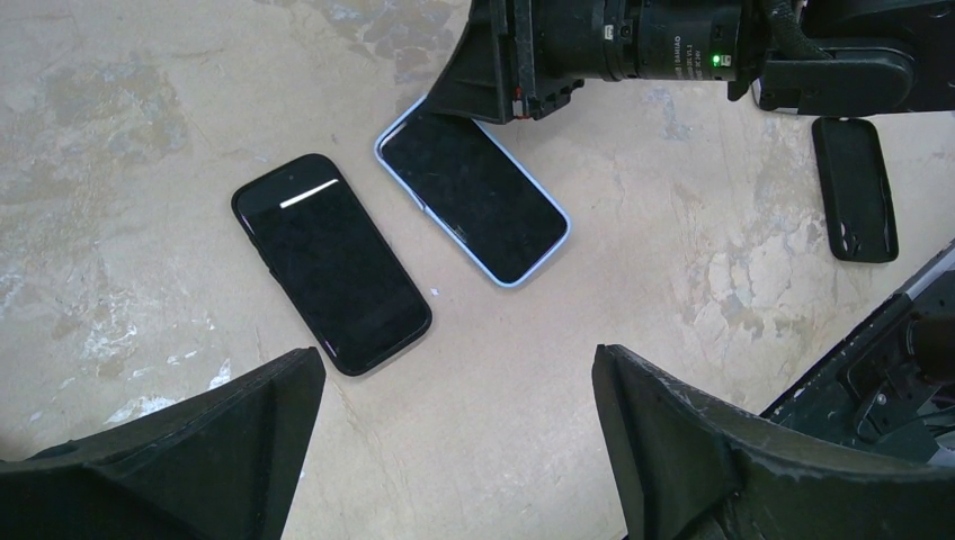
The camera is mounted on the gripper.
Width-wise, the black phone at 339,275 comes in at 7.5 cm.
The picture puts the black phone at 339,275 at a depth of 33.1 cm.
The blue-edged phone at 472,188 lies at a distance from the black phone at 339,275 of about 11.7 cm.
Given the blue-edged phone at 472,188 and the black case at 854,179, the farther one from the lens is the black case.
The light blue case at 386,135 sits 36.0 cm from the camera.
